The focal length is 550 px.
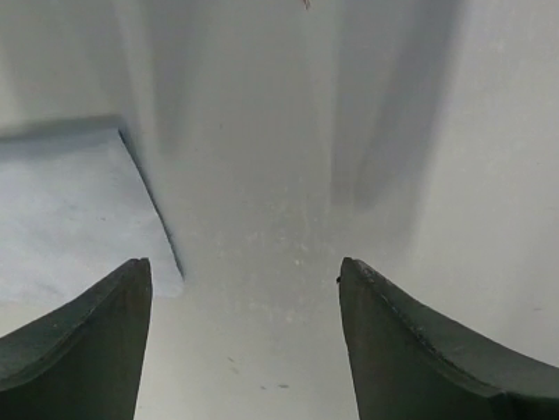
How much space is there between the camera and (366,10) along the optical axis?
0.396 feet

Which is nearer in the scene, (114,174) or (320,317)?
(114,174)

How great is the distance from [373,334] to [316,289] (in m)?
0.068

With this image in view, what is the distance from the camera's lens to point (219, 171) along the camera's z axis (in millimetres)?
155

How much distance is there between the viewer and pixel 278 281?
0.180 metres

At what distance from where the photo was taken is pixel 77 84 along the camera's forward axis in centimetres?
14.3

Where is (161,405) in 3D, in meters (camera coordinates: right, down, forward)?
(-0.054, 0.089, 0.245)

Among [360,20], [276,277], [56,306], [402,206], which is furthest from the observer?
[56,306]

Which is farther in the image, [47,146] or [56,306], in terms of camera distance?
[56,306]

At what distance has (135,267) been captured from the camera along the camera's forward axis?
0.134m

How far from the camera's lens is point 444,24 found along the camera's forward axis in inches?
4.74

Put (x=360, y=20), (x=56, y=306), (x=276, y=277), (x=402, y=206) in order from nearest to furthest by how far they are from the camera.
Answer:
(x=360, y=20)
(x=402, y=206)
(x=276, y=277)
(x=56, y=306)

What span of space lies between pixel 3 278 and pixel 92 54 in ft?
0.359

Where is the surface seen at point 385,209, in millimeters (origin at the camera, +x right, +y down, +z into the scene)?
(30, 0, 155)

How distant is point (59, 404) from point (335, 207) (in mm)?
97

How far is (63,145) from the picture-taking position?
6.15 inches

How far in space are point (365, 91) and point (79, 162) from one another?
0.281 feet

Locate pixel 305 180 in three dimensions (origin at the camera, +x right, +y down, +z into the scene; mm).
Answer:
(7, -8, 152)

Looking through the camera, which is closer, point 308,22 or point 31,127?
point 308,22

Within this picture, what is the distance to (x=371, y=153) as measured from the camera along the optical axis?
0.144 m

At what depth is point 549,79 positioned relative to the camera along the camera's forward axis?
125 mm

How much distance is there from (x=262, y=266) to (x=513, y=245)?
0.075 m

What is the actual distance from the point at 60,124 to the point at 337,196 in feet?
0.268
